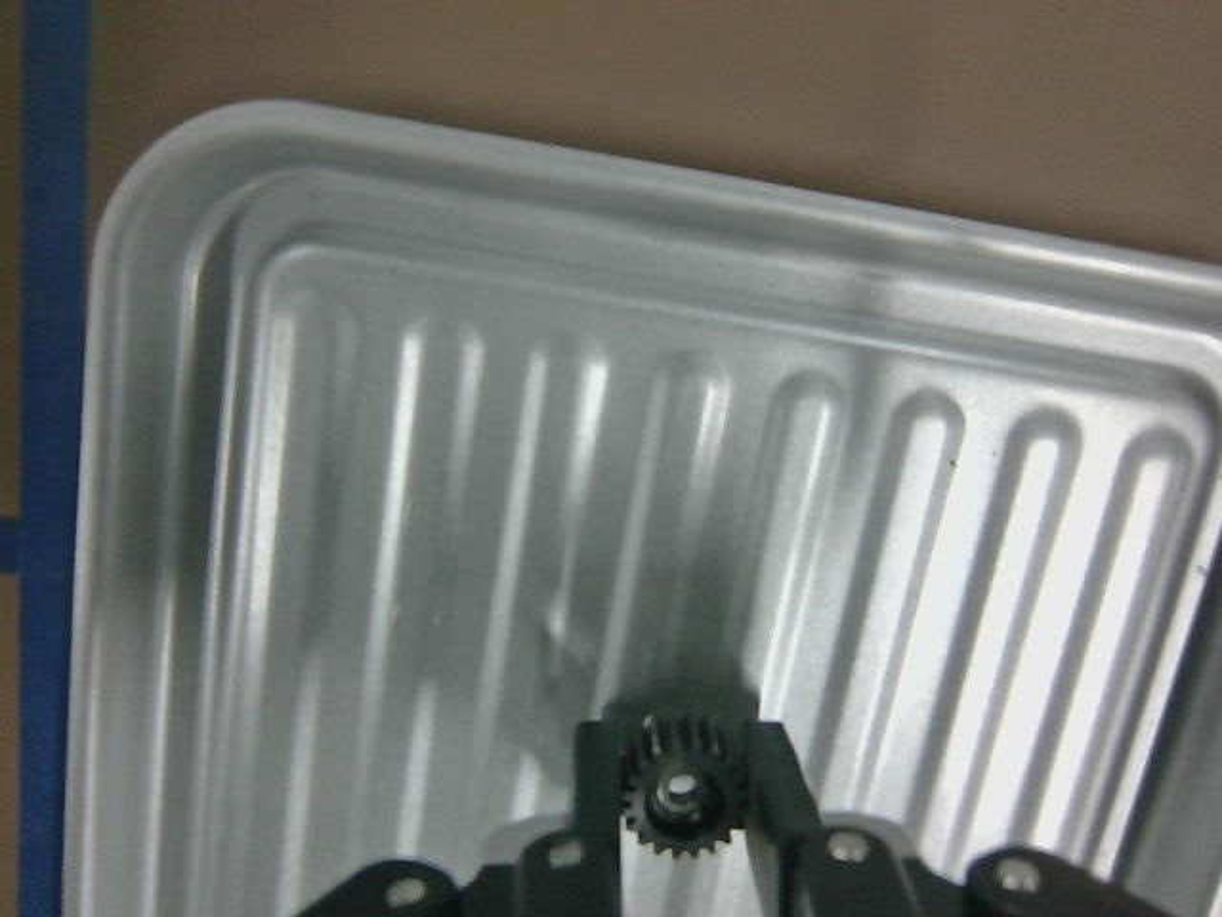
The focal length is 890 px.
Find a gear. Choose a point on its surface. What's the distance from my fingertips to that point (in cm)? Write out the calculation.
Where the fingertips would meet: at (680, 778), depth ≈ 16.0 cm
Gear: at (684, 793), depth ≈ 14.2 cm
Ahead = object depth - fingertip depth = 14.2 - 16.0 = -1.8 cm
Right of the fingertips ≈ -0.1 cm
Down from the fingertips ≈ -0.4 cm
Straight-line distance = √(ahead² + right² + down²) = √((-1.8)² + (-0.1)² + (-0.4)²) = 1.8 cm
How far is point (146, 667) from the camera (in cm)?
15.2
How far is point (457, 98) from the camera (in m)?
0.14
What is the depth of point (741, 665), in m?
0.16
